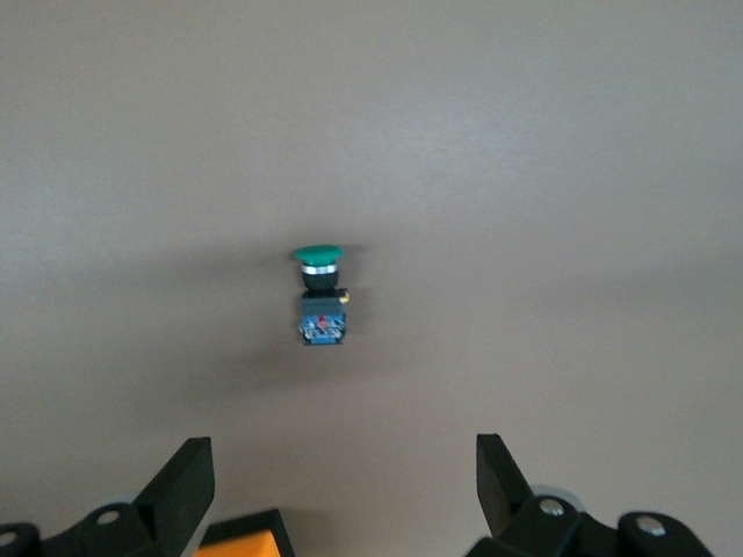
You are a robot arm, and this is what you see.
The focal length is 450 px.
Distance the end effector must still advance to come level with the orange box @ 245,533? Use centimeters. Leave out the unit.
21
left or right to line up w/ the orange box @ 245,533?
left
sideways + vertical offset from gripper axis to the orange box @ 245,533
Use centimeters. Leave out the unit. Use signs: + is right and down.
[-10, 19]
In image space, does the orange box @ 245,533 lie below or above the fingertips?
below
